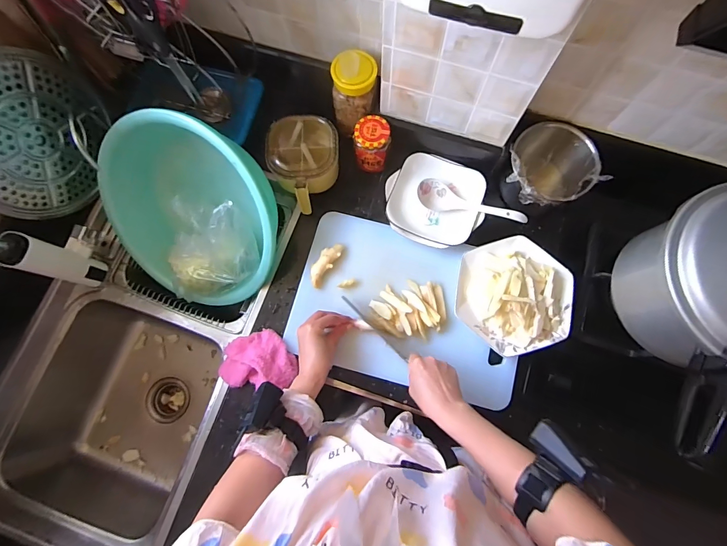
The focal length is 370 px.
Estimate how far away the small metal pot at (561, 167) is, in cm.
72.2
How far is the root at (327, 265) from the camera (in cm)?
71.9
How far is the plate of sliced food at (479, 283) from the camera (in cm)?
67.6
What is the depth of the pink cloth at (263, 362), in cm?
67.6
